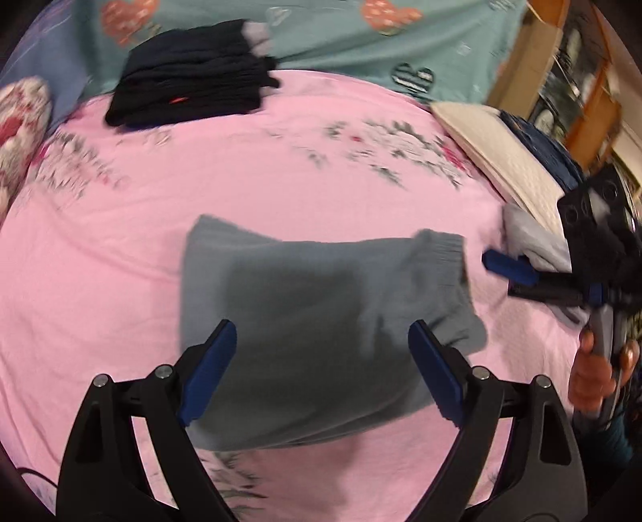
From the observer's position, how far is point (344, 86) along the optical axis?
458 mm

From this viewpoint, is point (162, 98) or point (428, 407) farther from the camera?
point (162, 98)

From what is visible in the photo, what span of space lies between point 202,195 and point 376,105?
42.0cm

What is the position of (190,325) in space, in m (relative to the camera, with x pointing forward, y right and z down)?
(0.149, -0.089, 0.048)

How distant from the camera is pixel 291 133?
348 millimetres

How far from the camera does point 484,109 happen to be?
49.4 cm

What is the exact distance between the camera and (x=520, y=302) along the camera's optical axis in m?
0.258

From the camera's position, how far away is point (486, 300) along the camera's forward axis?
24.5cm

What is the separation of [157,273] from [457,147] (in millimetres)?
680

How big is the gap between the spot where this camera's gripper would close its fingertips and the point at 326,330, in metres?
0.032

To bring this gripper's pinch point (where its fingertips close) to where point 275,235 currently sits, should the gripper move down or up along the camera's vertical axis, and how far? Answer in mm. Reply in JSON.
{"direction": "up", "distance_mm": 54}

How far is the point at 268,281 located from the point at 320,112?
0.359 metres

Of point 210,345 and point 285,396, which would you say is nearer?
point 210,345

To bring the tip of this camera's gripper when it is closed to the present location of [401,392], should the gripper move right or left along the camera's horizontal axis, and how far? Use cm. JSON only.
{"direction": "right", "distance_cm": 5.7}

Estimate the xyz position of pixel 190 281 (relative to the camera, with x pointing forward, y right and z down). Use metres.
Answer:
(0.164, -0.095, 0.019)

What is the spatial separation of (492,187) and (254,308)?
0.605m

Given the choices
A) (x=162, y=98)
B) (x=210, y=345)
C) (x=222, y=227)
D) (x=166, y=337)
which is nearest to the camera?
(x=210, y=345)

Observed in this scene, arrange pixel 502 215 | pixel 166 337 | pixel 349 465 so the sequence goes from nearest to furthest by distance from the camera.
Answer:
pixel 349 465 → pixel 166 337 → pixel 502 215

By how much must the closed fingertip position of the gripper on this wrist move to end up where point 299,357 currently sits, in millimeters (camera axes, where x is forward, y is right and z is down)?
(17, -13, 30)

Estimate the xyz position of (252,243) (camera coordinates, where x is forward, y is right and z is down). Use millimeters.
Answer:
(185, -52, -9)

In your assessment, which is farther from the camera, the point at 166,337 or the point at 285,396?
the point at 166,337

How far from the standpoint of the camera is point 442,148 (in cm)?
47.6

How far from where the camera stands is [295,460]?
0.399 ft

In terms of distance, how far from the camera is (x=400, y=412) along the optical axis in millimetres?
144

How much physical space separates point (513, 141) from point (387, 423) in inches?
26.59

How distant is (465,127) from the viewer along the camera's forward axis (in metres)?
0.481

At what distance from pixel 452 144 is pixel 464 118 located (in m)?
0.083
